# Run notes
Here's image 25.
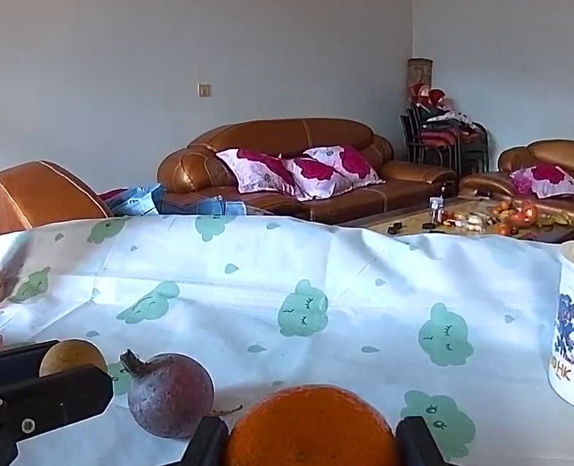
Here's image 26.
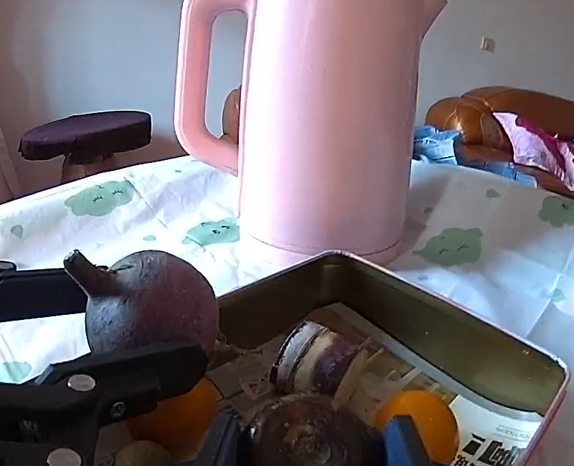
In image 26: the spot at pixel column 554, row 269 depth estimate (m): 0.32
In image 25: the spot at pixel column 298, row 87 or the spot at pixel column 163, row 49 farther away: spot at pixel column 298, row 87
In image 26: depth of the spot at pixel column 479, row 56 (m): 2.56
